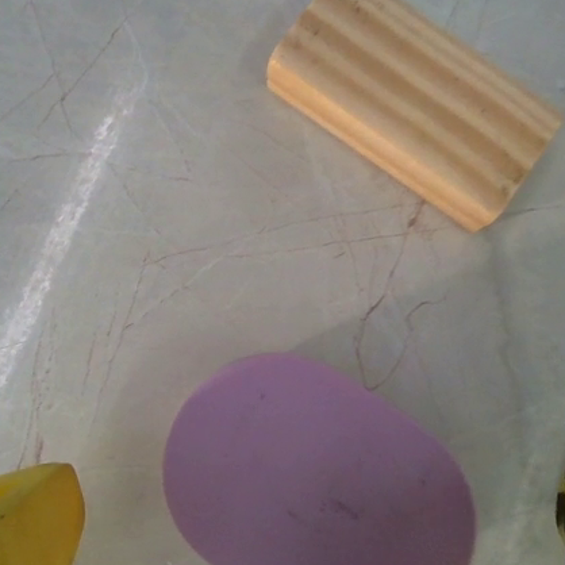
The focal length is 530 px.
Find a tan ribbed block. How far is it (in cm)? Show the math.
Position in the image: (415, 95)
Edge pixels: (298, 17), (524, 179)
Apparent size = √((524 - 298)² + (179 - 17)²) = 278 px
Physical size ≈ 6.0 cm
Depth = focal length × physical size / apparent size = 530 × 6.0 / 278 = 11.4 cm
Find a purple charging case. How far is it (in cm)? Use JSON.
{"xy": [318, 485], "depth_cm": 9.6}
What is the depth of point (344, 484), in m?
0.10
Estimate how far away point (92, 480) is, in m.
0.11
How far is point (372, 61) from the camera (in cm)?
11.3
